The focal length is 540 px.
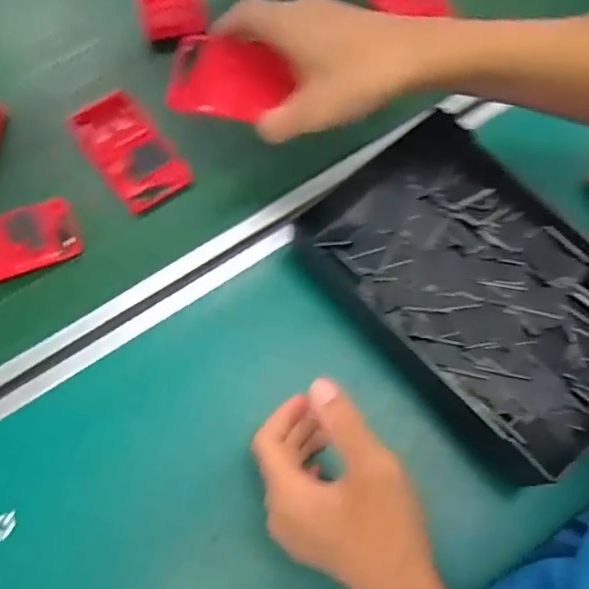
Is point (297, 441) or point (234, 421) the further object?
point (234, 421)

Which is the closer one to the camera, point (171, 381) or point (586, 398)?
point (586, 398)

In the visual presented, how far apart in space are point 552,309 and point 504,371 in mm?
68

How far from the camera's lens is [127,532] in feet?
1.285

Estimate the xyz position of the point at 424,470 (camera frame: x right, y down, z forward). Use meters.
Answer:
(0.106, 0.145, 0.437)

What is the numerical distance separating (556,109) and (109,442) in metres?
0.406

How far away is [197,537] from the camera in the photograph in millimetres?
400

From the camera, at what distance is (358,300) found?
1.305ft

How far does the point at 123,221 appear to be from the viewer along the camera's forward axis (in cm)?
48.4

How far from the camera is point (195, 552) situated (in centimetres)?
39.4

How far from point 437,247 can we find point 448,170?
0.064m

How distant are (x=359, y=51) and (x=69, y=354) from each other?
30.3 centimetres

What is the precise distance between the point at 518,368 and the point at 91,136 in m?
0.414

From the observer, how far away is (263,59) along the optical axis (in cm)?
42.1

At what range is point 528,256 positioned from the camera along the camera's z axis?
431 millimetres

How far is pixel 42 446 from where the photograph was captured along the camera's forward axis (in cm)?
39.5

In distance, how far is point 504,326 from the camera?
1.326ft

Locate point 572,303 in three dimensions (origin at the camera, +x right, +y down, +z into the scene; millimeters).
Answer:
(205, 9, 418)

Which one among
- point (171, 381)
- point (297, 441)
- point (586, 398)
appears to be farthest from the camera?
point (171, 381)

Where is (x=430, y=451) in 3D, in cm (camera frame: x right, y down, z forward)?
(11.0, 12.9, 43.7)

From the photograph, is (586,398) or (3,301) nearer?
(586,398)

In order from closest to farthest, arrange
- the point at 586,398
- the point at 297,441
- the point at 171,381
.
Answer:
1. the point at 297,441
2. the point at 586,398
3. the point at 171,381

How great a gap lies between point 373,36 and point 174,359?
0.881 ft
